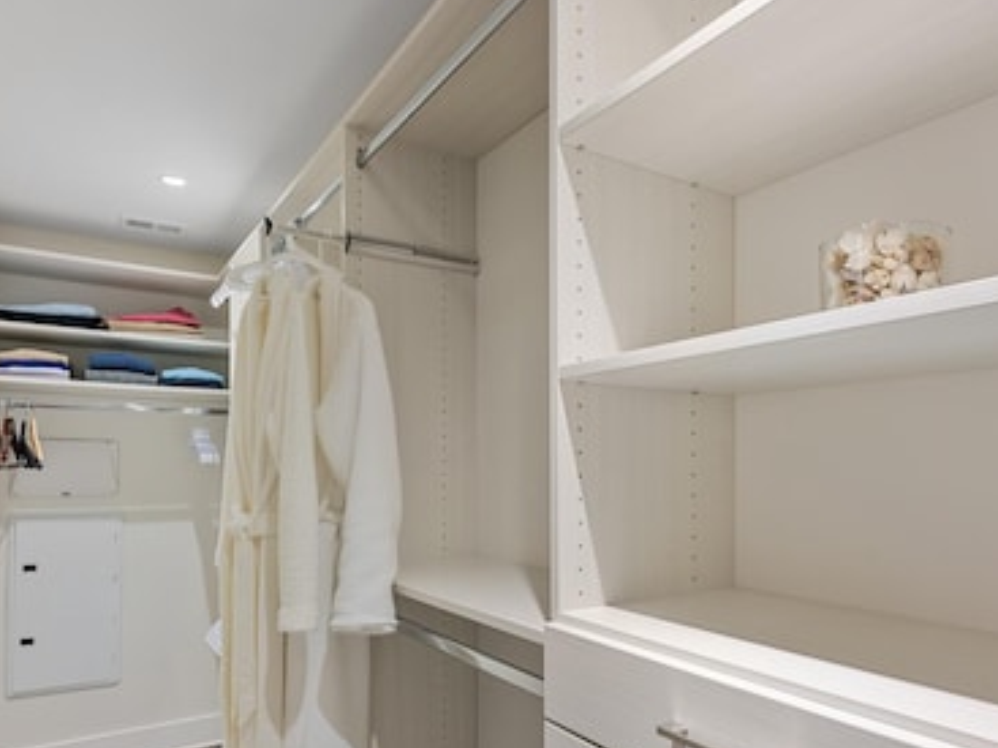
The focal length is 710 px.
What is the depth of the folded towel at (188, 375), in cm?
340.9
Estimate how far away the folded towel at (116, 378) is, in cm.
328.9
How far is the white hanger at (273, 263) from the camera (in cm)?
174.9
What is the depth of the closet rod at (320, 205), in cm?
211.7
